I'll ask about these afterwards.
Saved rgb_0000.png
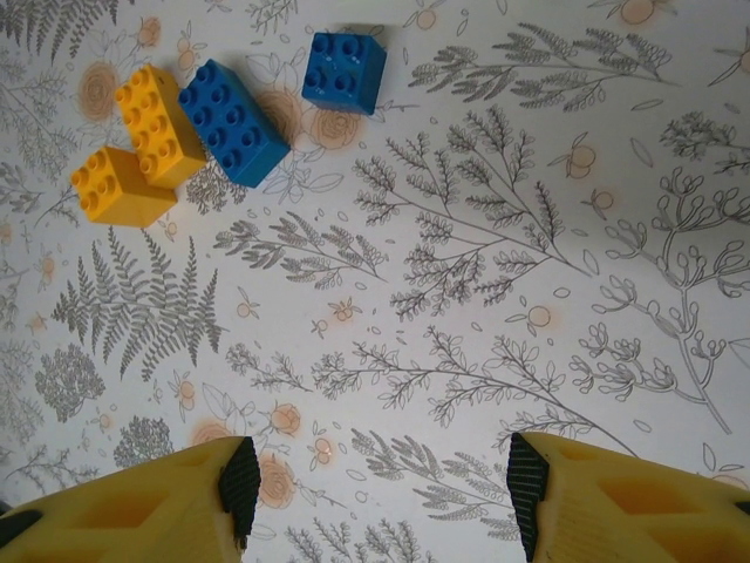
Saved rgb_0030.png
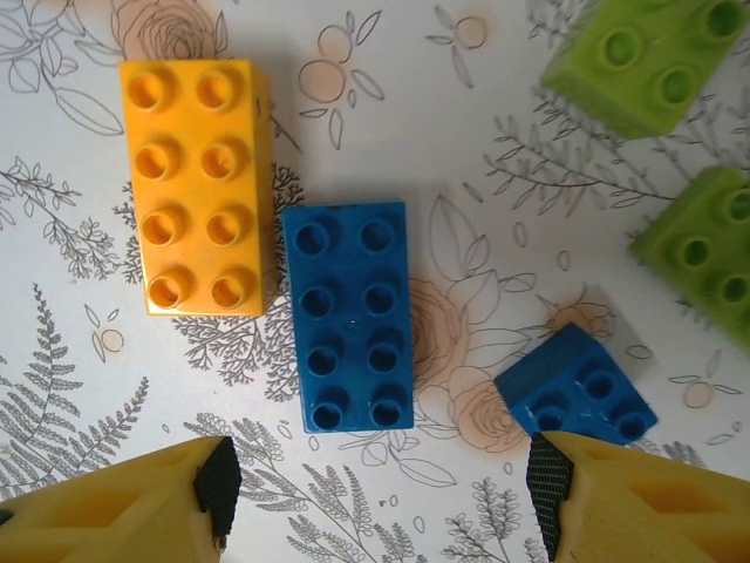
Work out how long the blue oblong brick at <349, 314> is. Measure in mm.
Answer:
63 mm
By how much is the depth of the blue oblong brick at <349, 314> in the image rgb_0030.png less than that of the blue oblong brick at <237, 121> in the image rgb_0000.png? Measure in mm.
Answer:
113 mm
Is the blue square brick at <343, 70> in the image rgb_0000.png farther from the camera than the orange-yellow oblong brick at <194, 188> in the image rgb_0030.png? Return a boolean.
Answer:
true
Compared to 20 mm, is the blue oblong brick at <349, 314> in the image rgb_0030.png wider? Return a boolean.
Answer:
true
